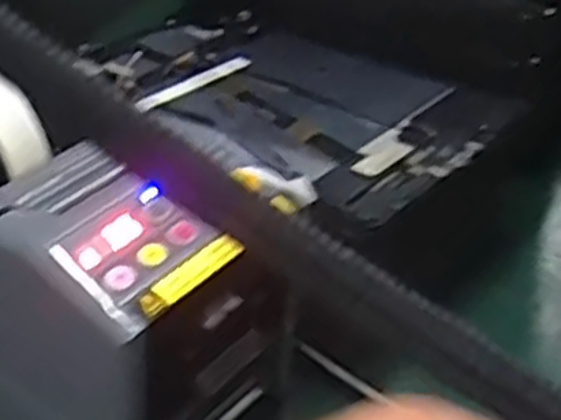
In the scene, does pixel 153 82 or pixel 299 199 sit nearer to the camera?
pixel 299 199

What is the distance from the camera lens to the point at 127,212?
347 millimetres

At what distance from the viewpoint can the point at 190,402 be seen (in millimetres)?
363

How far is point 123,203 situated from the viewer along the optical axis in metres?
0.350

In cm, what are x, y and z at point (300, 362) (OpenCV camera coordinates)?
(0.9, 7.3, 45.8)

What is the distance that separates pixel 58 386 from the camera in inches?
13.92

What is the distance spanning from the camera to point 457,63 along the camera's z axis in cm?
61.6

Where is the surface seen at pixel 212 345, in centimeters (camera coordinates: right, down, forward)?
(-2.6, 5.2, 35.9)

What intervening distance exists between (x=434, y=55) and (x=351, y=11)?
0.059 m

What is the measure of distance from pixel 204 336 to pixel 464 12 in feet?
1.037

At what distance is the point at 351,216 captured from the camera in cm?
43.6

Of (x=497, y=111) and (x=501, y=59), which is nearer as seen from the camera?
(x=497, y=111)

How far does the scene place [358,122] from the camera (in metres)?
0.514

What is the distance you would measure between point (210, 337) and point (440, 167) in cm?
16.7

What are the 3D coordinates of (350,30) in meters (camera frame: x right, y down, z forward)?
(0.043, -0.116, 0.638)

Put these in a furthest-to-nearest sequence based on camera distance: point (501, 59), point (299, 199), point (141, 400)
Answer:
point (501, 59)
point (299, 199)
point (141, 400)

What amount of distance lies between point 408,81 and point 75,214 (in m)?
0.267

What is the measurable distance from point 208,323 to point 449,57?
12.67 inches

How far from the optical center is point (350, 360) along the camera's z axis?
1.472 feet

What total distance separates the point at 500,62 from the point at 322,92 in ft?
0.391

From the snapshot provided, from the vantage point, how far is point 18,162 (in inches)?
15.23

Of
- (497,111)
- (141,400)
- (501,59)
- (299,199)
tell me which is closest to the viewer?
(141,400)

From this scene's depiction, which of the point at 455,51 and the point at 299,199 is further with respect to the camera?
the point at 455,51
